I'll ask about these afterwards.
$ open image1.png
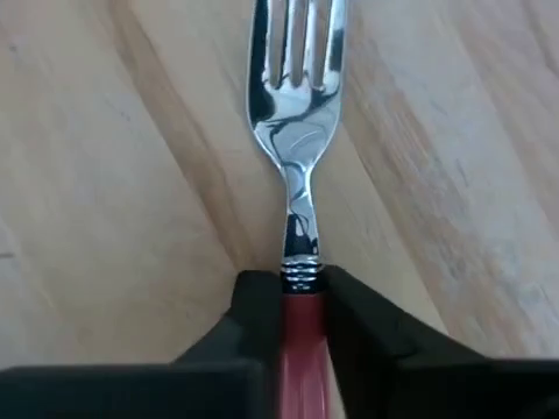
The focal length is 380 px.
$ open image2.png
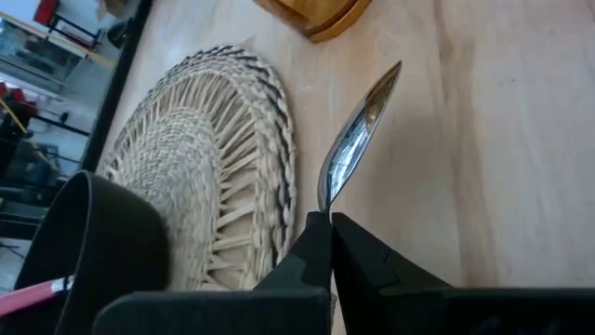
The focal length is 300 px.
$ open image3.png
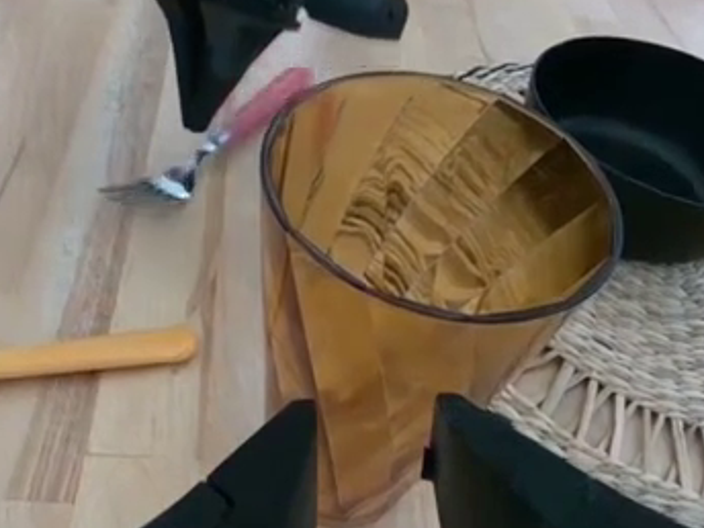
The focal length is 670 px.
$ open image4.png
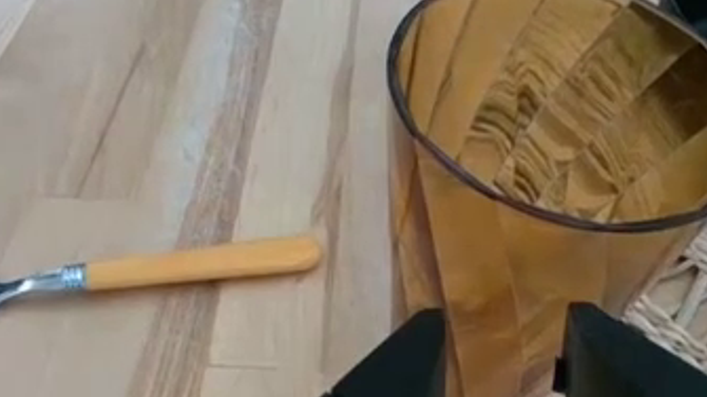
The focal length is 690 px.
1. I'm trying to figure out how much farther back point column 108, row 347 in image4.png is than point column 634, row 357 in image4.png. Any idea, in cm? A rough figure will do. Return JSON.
{"answer_cm": 20}
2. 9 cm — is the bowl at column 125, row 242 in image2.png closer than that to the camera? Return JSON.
{"answer": false}
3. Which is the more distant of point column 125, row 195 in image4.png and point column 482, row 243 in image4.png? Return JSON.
{"answer": "point column 125, row 195 in image4.png"}
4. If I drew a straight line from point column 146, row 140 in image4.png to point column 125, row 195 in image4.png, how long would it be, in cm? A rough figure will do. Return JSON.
{"answer_cm": 4}
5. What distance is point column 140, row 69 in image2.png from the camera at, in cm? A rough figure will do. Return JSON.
{"answer_cm": 45}
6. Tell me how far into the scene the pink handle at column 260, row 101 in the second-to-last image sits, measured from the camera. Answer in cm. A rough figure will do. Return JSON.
{"answer_cm": 44}
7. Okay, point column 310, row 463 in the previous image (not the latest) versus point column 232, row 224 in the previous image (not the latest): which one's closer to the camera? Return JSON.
{"answer": "point column 310, row 463 in the previous image (not the latest)"}
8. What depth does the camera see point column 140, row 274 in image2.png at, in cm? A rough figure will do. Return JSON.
{"answer_cm": 18}
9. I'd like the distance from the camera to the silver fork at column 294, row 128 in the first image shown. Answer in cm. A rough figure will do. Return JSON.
{"answer_cm": 8}
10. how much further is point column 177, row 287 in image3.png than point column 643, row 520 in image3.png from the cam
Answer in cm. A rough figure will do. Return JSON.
{"answer_cm": 26}
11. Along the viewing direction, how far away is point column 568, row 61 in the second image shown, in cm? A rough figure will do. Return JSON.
{"answer_cm": 9}
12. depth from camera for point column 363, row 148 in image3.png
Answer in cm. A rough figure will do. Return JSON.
{"answer_cm": 20}
